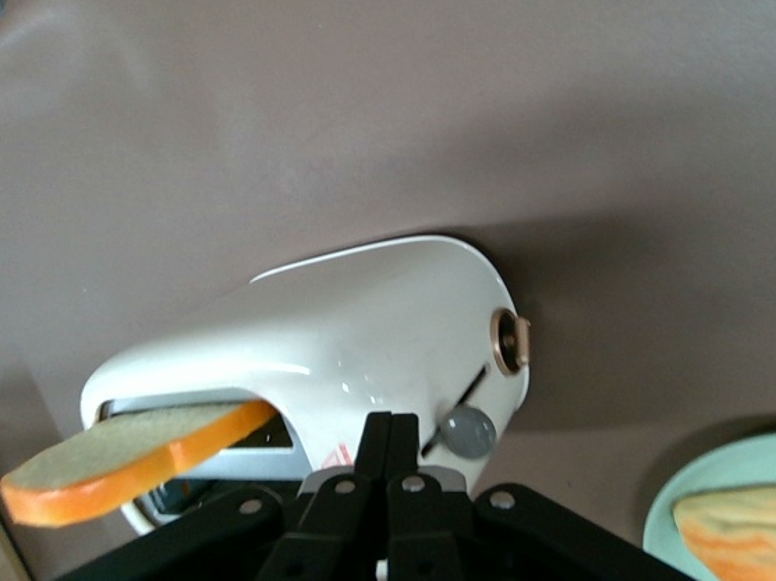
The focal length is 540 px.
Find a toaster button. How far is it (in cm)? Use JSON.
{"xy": [468, 432], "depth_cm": 21.9}
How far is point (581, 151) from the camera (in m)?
0.307
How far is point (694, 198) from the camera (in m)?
0.290
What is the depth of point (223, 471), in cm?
27.2
